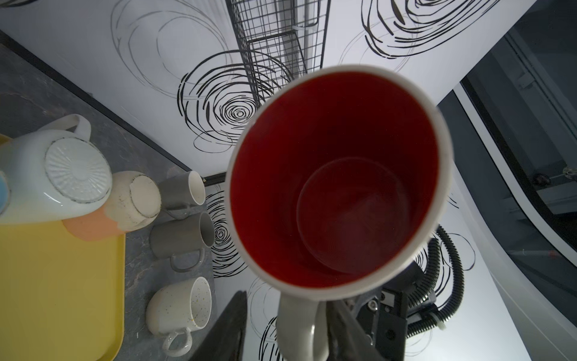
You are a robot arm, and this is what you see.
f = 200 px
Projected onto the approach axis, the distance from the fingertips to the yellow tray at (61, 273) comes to 13.1 cm.
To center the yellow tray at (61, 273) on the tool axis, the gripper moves 29.6 cm to the left and 13.0 cm down.
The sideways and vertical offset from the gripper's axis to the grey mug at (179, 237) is 22.8 cm to the left and 20.4 cm down.
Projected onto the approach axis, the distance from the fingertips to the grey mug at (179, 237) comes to 28.3 cm.
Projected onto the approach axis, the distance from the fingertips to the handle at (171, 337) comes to 15.5 cm.
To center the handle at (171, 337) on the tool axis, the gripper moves 21.0 cm to the left and 31.6 cm down.
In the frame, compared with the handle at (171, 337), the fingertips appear higher.
